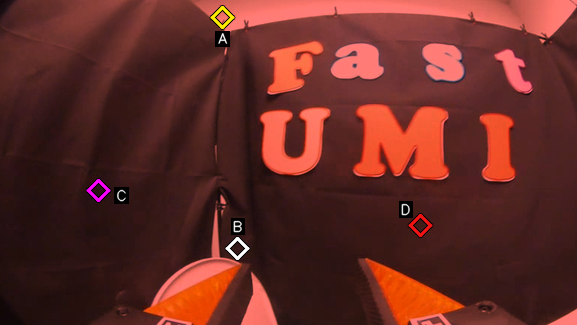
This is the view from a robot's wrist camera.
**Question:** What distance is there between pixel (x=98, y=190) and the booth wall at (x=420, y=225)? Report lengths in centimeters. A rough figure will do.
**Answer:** Roughly 116 cm

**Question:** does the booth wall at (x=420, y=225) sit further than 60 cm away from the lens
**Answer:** Yes

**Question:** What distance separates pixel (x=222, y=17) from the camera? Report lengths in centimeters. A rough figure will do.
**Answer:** Roughly 136 cm

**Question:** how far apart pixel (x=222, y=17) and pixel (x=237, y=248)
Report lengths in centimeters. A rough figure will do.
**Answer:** Roughly 167 cm

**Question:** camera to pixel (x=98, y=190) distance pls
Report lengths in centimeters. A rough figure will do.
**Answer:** Roughly 64 cm

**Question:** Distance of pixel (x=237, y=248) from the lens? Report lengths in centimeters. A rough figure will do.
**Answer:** Roughly 117 cm

